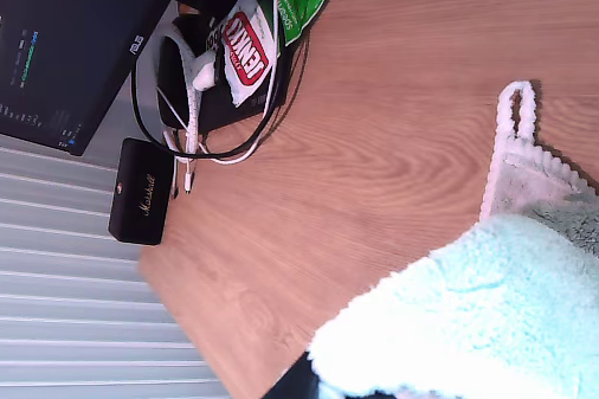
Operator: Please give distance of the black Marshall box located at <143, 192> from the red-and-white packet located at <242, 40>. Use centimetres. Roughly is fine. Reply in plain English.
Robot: Between the black Marshall box located at <143, 192> and the red-and-white packet located at <242, 40>, the distance is 32 centimetres.
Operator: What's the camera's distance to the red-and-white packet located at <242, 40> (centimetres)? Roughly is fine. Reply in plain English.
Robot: The red-and-white packet located at <242, 40> appears at a camera distance of 61 centimetres.
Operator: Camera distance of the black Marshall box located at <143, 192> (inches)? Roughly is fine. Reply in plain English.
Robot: The black Marshall box located at <143, 192> sits 32 inches from the camera.
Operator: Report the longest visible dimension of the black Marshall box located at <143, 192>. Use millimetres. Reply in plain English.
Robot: The longest measurement of the black Marshall box located at <143, 192> is around 157 millimetres.
